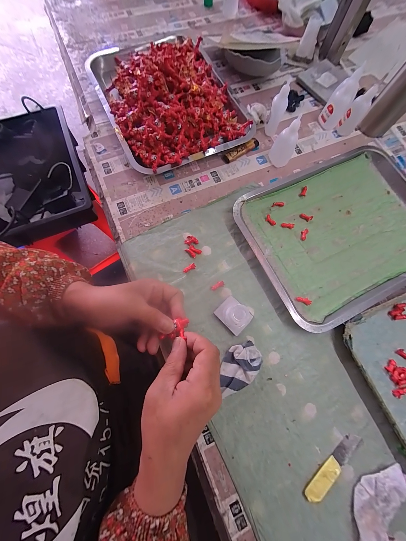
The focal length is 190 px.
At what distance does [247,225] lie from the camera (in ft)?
1.158

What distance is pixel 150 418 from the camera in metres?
0.187

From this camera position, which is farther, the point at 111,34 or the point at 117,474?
the point at 111,34

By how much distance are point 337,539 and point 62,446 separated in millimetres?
350

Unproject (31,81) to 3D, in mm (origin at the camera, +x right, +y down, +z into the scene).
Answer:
(-1358, -1502, 1533)

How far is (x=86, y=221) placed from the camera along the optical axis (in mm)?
635

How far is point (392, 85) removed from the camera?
1.156ft

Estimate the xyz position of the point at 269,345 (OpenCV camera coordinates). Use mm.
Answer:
(103, 118, 303)

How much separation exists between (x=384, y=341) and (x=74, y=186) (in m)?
0.892

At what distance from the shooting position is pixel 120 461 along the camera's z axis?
0.265m

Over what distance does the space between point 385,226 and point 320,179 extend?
149 mm

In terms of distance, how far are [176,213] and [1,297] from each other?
10.76 inches

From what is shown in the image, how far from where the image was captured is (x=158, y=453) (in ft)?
0.589

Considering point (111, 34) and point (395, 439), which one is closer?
point (395, 439)

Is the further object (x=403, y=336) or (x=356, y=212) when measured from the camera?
(x=356, y=212)

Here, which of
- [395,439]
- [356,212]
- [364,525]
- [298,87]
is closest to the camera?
[364,525]

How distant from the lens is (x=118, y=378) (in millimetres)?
308

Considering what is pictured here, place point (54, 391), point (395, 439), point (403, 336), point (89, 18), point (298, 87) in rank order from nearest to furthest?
point (54, 391) → point (395, 439) → point (403, 336) → point (298, 87) → point (89, 18)

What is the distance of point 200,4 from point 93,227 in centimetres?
99.7

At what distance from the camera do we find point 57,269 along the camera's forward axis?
268mm

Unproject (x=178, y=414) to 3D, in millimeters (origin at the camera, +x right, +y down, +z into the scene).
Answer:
(-23, 136, 184)

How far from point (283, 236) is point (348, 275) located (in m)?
0.132

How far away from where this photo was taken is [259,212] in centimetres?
36.1
